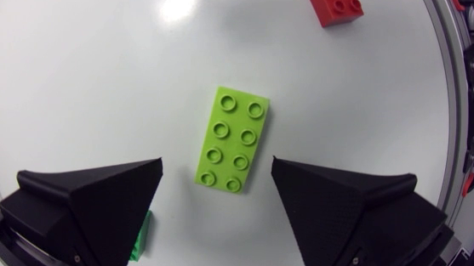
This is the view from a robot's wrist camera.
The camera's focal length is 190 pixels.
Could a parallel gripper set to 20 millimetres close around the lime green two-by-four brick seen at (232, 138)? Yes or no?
no
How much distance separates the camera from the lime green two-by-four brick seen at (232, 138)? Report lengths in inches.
I'd estimate 4.6 inches.
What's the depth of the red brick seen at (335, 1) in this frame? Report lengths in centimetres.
The depth is 9.3 centimetres.
